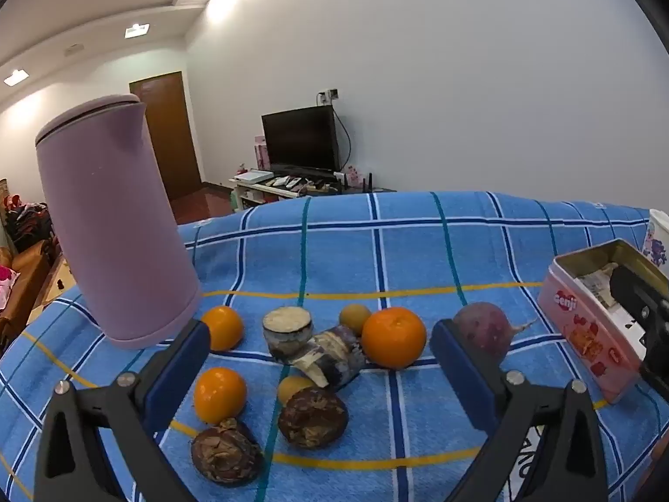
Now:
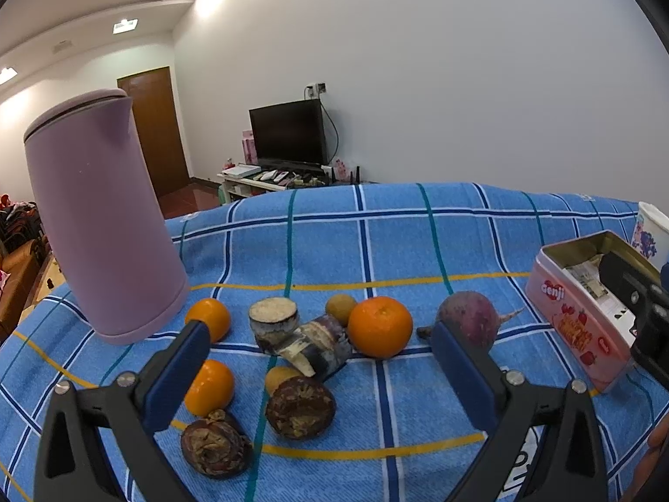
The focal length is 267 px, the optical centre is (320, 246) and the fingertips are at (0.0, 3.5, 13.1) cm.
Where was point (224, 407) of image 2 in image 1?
[236, 415]
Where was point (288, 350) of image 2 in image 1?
[302, 360]
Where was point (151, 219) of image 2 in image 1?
[163, 224]
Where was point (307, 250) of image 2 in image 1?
[321, 259]
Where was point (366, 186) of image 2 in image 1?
[380, 195]
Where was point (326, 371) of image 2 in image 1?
[339, 381]
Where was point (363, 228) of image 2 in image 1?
[378, 237]
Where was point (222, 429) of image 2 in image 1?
[233, 438]
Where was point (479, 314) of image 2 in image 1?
[492, 325]
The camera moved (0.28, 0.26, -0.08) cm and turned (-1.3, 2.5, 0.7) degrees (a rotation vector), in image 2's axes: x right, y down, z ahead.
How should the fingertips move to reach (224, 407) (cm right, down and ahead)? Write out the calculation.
Same point in image 1: (236, 415)
Lens distortion: too large to triangulate
Depth by eye ~ 14.3 cm
Right of the camera ~ -6.2 cm
Down from the camera ~ 10.5 cm
From the fingertips = (right, down, depth) - fingertips = (-6.2, 10.5, 14.3) - (0.0, 3.5, 13.1) = (-6.2, 7.0, 1.2) cm
Between the fingers? no
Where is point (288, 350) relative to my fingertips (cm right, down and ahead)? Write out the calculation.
Same point in image 1: (302, 360)
Lens distortion: small
With the camera's turn undone = (302, 360) rotated by (1.3, -2.5, -0.7) degrees = (292, 354)
Disparity in x = 292 - 288 = 4 px, too small to triangulate
Depth by eye ~ 15.5 cm
Right of the camera ~ -2.0 cm
Down from the camera ~ 6.4 cm
From the fingertips = (right, down, depth) - fingertips = (-2.0, 6.4, 15.5) - (0.0, 3.5, 13.1) = (-2.0, 2.9, 2.4) cm
Between the fingers? no
